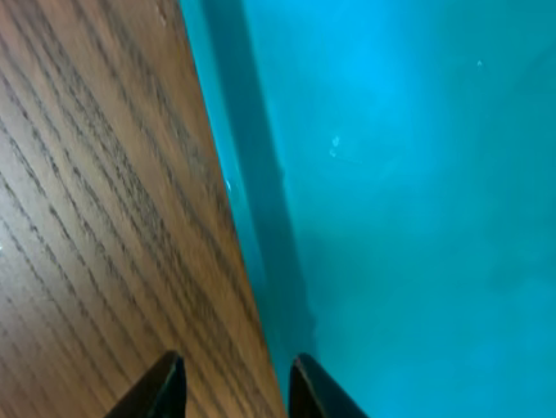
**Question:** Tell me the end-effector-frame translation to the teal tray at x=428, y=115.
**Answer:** Right 56 mm, up 49 mm, forward 51 mm

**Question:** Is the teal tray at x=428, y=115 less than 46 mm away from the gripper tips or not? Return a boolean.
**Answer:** False

